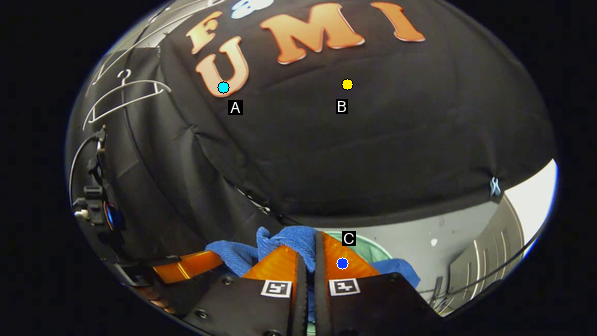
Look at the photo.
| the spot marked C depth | 0.093 m |
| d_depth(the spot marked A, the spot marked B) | 0.099 m |
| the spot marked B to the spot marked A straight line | 0.551 m |
